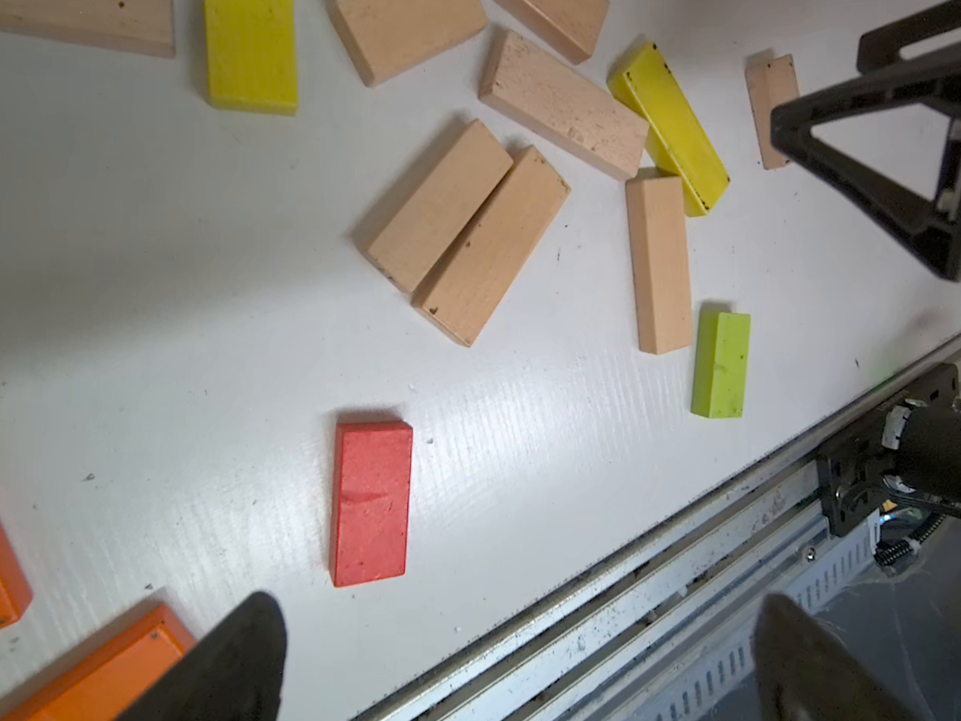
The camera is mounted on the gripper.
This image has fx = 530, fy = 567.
(1) Determine if the end effector, advanced 14 cm along its pointing direction, would still be short of the lime green block @ x=725, y=329.
Options: No | Yes
Solution: Yes
(2) The red plank @ x=373, y=447, relative to the gripper: left side or right side?
Options: left | right
Solution: left
(3) how much further does the gripper need to advance to be level with the red plank @ x=373, y=447
Options: 10.8 cm | 5.1 cm | 2.4 cm | 1.1 cm
Solution: 10.8 cm
(4) Relative to the hand, does the lime green block @ x=725, y=329 fall on the left or right?
Options: left | right
Solution: right
